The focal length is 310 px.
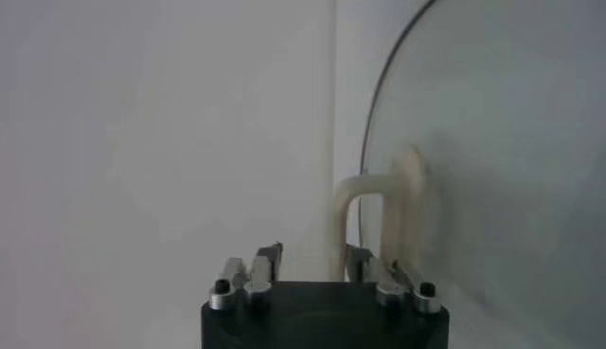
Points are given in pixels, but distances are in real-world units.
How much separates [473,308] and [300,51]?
1.190ft

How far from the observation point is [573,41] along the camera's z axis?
100 mm

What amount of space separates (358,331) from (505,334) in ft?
0.22

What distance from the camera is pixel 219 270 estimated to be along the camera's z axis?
1.576 feet

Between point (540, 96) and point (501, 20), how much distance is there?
0.04m

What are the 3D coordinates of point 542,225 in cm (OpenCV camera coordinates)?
(8.8, 1.8, 11.4)

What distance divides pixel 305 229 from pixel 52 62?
398mm

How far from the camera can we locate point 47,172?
411mm

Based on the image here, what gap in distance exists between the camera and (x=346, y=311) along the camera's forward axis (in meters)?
0.14

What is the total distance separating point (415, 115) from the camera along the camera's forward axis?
0.665 feet

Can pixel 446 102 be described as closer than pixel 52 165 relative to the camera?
Yes

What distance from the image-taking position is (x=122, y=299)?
46.9 centimetres

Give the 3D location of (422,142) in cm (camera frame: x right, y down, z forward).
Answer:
(8.2, -2.3, 21.7)

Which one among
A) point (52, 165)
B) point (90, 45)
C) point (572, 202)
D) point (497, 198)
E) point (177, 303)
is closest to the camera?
point (572, 202)

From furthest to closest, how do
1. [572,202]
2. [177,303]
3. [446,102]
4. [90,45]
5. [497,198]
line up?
[177,303] → [90,45] → [446,102] → [497,198] → [572,202]

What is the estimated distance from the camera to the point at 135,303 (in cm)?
47.4

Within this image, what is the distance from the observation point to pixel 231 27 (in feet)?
1.31

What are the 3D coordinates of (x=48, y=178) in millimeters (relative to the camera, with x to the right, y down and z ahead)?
(-343, 4, 414)

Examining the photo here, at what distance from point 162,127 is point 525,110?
408mm

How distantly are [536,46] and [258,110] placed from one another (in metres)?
0.35

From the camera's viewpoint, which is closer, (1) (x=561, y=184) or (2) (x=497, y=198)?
(1) (x=561, y=184)

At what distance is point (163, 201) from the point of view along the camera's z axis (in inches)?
17.40
